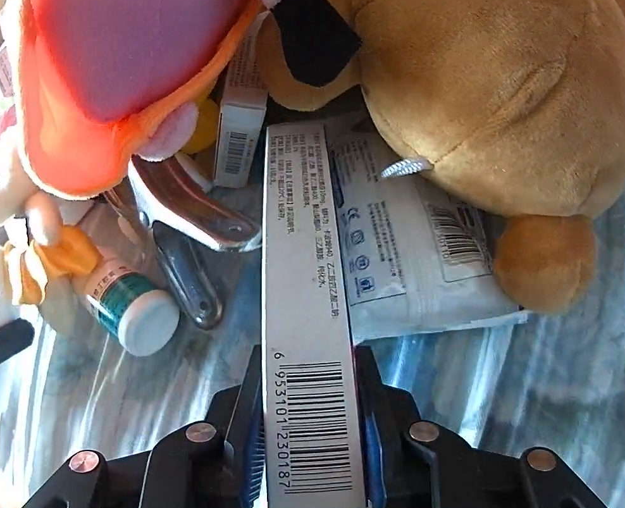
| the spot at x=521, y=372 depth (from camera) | 5 in |
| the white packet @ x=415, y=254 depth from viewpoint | 5 in |
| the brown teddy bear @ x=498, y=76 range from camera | 3 in |
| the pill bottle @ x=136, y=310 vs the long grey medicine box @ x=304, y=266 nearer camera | the long grey medicine box |
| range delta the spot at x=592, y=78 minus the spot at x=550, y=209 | -1 in |
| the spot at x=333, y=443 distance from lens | 3 in |
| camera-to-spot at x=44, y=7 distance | 3 in |
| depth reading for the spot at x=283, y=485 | 3 in |
